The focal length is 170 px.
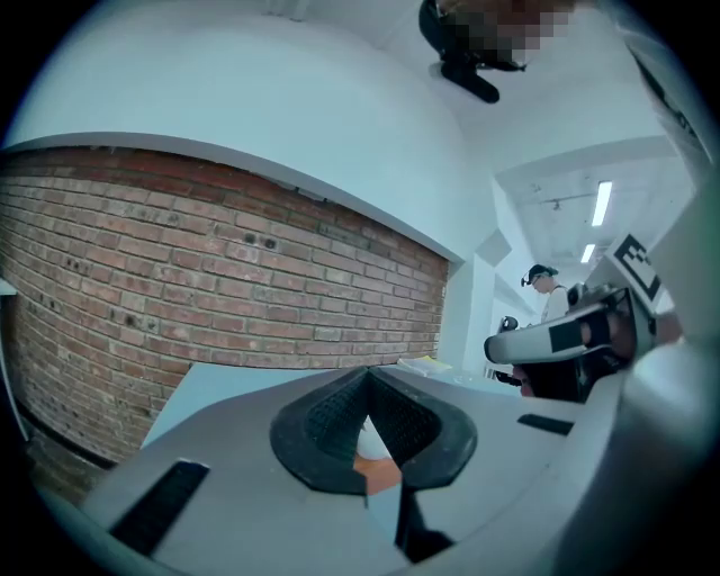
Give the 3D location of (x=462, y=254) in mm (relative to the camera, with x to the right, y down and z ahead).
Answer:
(617, -196, 957)

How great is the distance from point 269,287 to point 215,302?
0.185 m

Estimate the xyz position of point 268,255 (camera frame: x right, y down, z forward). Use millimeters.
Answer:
(-325, -104, 532)

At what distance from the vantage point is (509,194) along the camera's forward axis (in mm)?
2002

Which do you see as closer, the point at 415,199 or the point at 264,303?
the point at 264,303

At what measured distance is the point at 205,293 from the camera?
42.1cm

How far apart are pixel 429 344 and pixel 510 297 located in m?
2.012

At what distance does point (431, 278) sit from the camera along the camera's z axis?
996 millimetres

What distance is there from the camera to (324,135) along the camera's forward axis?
490 mm

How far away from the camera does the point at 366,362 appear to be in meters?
0.740

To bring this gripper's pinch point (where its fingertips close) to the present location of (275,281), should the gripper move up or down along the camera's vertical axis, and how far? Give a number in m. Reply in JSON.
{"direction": "up", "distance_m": 0.069}

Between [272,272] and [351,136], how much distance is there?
0.612 meters

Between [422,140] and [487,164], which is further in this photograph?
[487,164]

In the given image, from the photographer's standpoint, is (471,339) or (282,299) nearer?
(282,299)

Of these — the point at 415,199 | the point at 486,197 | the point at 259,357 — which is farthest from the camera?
the point at 486,197

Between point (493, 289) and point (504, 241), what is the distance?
0.377 metres

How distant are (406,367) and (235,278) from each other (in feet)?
2.661

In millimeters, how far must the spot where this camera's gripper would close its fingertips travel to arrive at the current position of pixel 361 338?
642

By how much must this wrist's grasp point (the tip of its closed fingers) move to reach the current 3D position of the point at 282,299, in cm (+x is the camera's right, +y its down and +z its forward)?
(-28.9, -0.6, 44.9)

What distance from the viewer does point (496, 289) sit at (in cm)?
168.4

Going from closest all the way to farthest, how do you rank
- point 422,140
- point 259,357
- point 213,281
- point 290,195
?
point 213,281 < point 259,357 < point 290,195 < point 422,140

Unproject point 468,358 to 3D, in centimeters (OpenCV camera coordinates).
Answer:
(65.2, 44.7, 91.0)

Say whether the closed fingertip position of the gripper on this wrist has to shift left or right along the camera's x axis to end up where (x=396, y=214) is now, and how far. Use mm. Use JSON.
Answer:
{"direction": "right", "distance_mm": 129}

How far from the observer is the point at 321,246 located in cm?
63.3

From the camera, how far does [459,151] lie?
107.3cm

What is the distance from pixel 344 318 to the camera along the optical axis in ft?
2.249

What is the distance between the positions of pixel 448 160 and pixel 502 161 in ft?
1.463
